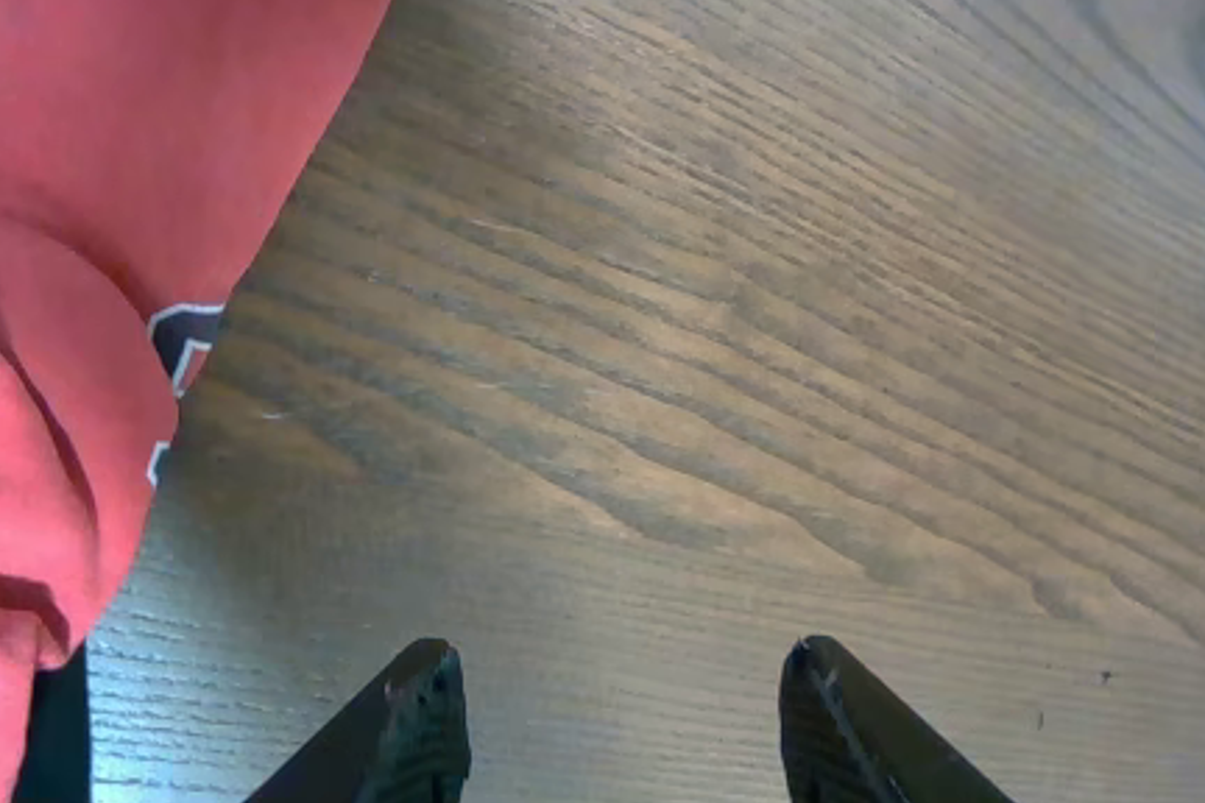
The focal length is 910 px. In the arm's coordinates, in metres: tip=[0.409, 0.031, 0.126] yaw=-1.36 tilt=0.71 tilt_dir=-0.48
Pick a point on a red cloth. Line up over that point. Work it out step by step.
Red cloth: at (46, 43)
Spot straight below the gripper: (346, 539)
Error right in the picture ≈ -0.064 m
Error up in the picture ≈ 0.098 m
Picture right, in the arm's axes = (cos(yaw), sin(yaw)) = (cos(-1.36), sin(-1.36)) = (0.209, -0.978)
Picture up, in the arm's axes = (-sin(yaw), cos(yaw)) = (0.978, 0.209)
Move = error right × picture right + error up × picture up = -0.064 × (0.209, -0.978) + 0.098 × (0.978, 0.209) = (0.082, 0.083) m
Target = tip + move = (0.409, 0.031) + (0.082, 0.083) = (0.491, 0.114) m
Distance to move = √(0.082² + 0.083²) = 0.117 m
Lined up already (within 0.02 m)? 0.117 ≥ 0.02, so no
